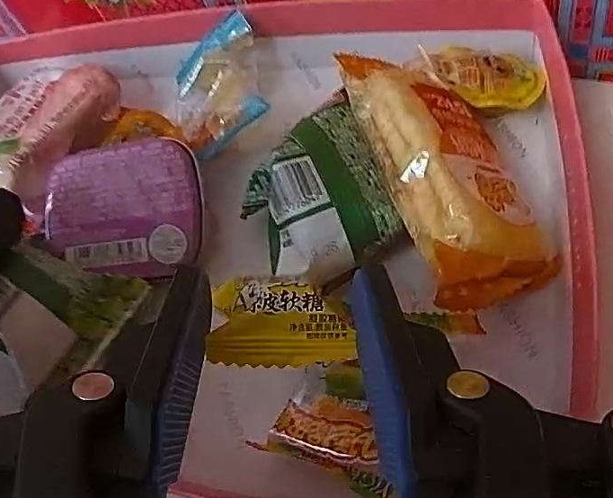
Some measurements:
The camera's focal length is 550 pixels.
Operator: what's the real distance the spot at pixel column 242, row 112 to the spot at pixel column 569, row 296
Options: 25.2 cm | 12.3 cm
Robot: 12.3 cm
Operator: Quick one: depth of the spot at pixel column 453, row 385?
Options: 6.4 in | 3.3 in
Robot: 3.3 in
